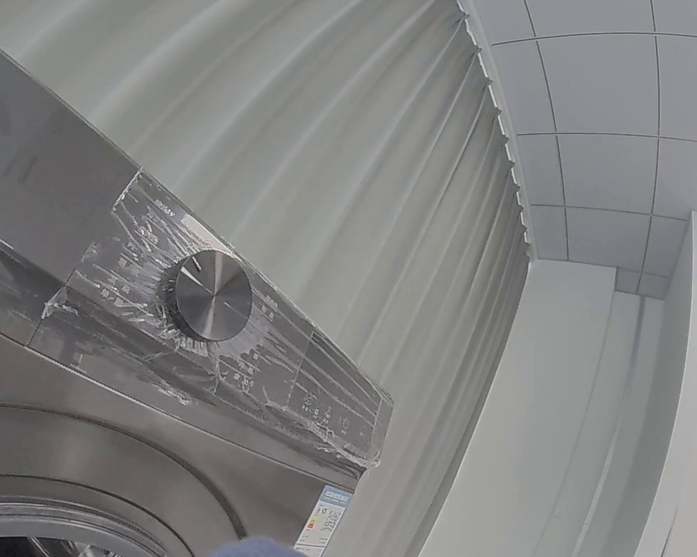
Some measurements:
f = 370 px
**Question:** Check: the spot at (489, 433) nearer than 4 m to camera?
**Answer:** Yes

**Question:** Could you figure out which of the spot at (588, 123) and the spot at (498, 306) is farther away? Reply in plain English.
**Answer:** Comparing the spot at (498, 306) and the spot at (588, 123), the more distant object is the spot at (498, 306).

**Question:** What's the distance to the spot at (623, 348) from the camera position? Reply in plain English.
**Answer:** From the lens, the spot at (623, 348) is about 2.35 m away.

